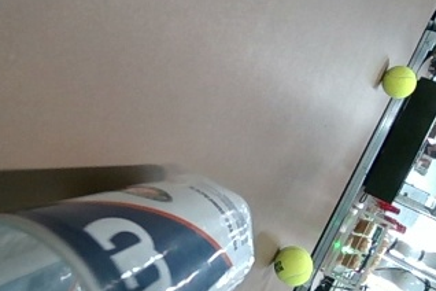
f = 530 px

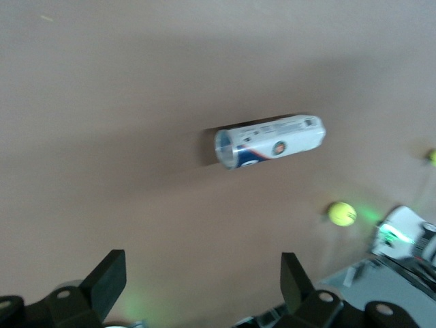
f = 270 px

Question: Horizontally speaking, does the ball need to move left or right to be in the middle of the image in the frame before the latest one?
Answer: Left

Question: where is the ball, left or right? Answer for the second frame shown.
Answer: Right

